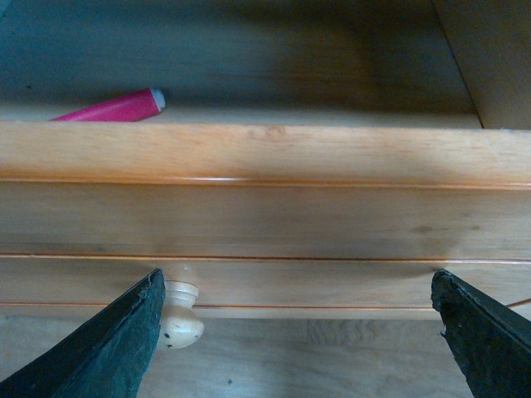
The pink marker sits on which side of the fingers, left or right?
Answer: With the gripper as reference, the pink marker sits to the left.
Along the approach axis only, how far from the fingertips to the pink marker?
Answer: Moving straight along its axis, the tool tip reaches the level of the pink marker after 122 mm.
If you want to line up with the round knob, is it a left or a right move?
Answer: From the hand's current position, the round knob is to the left.
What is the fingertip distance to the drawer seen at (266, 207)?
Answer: The straight-line distance between the gripper tips and the drawer is 40 mm.
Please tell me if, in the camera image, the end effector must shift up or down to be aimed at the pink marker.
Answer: From the wrist cam's viewpoint, getting the tool on the pink marker means going up.
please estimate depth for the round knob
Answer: The round knob is at a depth of 102 mm.
